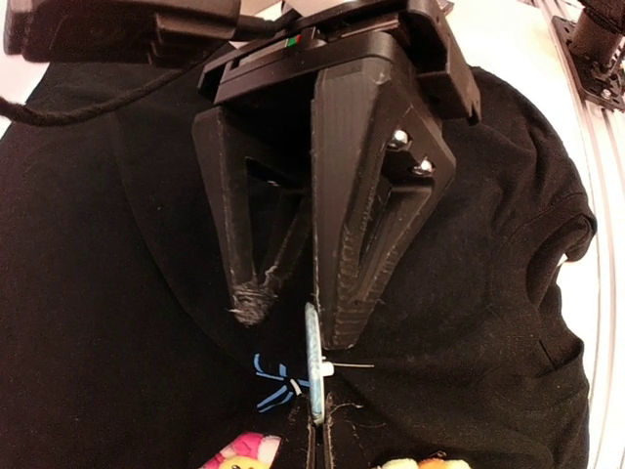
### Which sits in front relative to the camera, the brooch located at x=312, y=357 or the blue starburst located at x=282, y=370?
the brooch

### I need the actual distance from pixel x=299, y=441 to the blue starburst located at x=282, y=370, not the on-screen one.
123mm

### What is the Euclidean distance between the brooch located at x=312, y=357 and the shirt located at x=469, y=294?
145mm

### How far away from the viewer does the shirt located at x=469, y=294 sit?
195mm

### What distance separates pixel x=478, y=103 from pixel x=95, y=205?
284mm

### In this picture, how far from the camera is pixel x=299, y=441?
68mm

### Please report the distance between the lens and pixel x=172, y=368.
192mm

